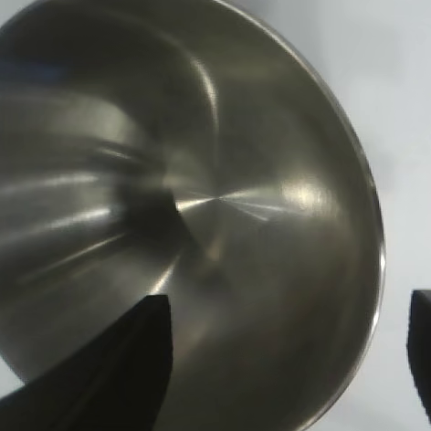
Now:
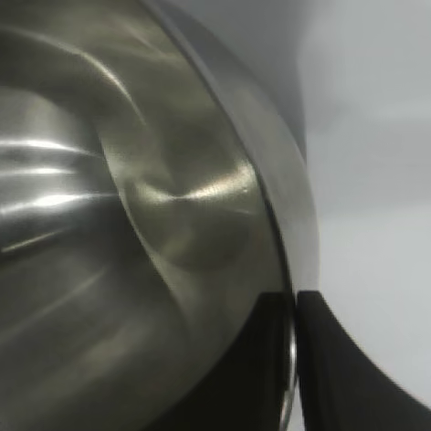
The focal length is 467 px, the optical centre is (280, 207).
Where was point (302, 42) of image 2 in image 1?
out of view
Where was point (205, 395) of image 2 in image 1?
on the gripper
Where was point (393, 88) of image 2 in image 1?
[310, 25]
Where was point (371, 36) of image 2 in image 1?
out of view
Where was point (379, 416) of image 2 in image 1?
on the gripper
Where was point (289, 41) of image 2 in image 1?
out of view
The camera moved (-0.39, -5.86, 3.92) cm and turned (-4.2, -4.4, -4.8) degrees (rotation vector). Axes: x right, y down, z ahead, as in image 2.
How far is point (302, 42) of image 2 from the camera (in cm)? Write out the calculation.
Same point in image 1: out of view, so can't triangulate
Depth by eye ≈ 19.8 cm
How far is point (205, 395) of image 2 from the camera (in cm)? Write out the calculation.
Same point in image 1: it moves with the camera, so can't triangulate
Depth by eye ≈ 7.4 cm
